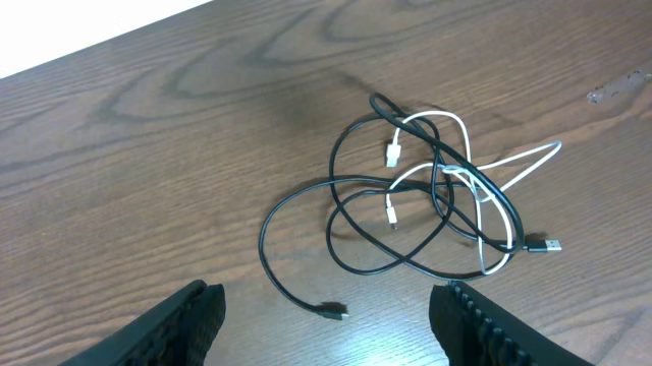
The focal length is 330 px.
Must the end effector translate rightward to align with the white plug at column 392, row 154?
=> yes
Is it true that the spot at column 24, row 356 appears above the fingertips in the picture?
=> no
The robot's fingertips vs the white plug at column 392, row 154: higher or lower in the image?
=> lower
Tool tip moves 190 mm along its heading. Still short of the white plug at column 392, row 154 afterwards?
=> yes
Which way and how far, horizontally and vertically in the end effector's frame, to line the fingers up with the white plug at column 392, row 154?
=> right by 73 mm, down by 63 mm
